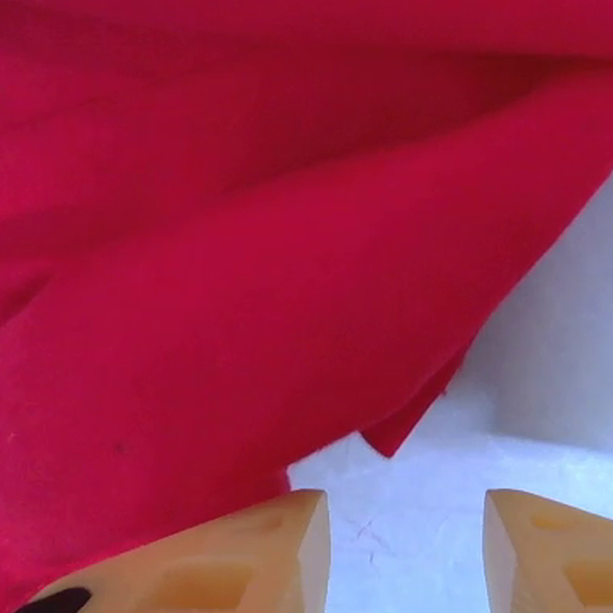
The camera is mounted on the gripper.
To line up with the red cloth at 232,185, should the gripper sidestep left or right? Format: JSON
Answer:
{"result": "left"}
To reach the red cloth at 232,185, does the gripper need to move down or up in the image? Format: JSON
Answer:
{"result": "up"}
